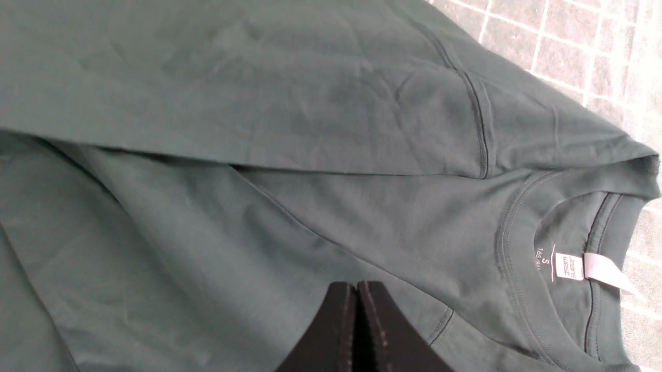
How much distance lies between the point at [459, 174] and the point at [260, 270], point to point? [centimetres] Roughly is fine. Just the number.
16
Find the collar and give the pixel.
[517, 248]
